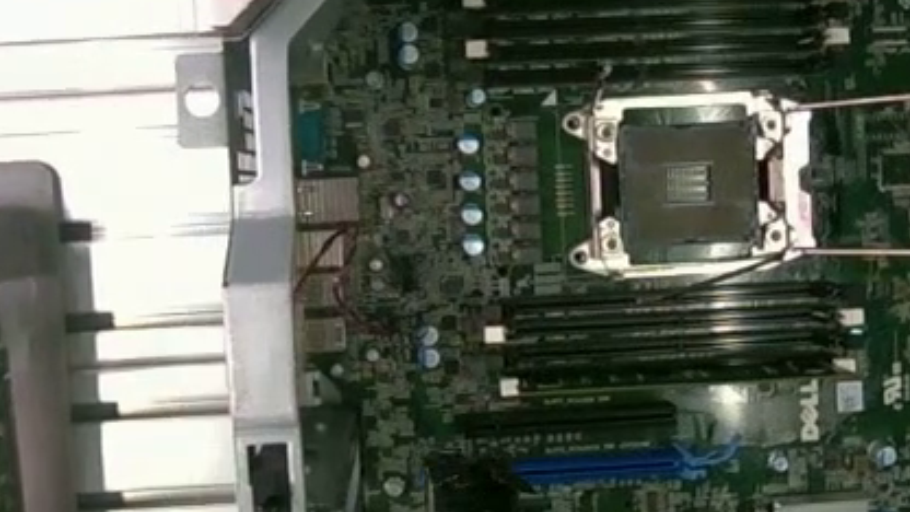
Q: I need the width of the CPU socket at pixel 698,191.
A: 8.7cm
Q: How far away from the viewer does the CPU socket at pixel 698,191 sit?
A: 36.0cm
